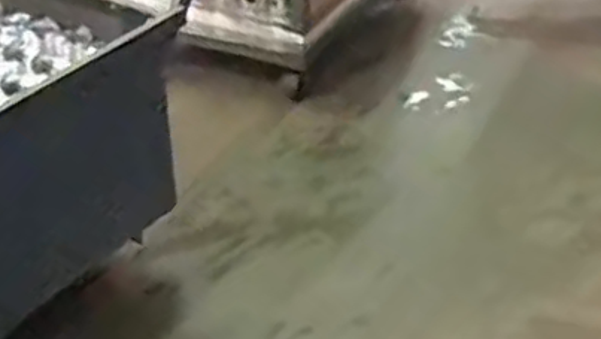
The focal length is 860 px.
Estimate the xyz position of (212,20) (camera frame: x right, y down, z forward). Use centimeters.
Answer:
(-27.5, -45.9, 269.3)

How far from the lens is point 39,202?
168.0cm

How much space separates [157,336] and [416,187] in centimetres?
79.8

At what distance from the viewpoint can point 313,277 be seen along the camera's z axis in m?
2.038

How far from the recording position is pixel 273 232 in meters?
2.216

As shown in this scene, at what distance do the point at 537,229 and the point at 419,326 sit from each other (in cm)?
44.9

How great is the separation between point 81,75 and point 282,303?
27.17 inches

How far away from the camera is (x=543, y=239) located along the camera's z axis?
6.897 feet

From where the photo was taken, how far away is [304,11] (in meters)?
2.675

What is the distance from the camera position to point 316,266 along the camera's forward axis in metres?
2.073

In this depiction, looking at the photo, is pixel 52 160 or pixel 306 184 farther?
pixel 306 184

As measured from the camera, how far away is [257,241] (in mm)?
2185

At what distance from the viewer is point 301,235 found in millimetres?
2195

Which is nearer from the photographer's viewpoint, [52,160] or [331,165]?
[52,160]

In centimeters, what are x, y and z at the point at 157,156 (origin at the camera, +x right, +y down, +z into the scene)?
(-31.8, -3.0, 190.2)

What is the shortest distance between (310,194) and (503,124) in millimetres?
614

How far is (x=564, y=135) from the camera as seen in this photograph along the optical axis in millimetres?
2496

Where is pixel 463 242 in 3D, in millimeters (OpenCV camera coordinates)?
(375, 173, 2080)

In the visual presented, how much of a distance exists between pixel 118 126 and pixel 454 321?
0.823 m

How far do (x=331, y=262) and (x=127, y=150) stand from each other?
57.6 centimetres
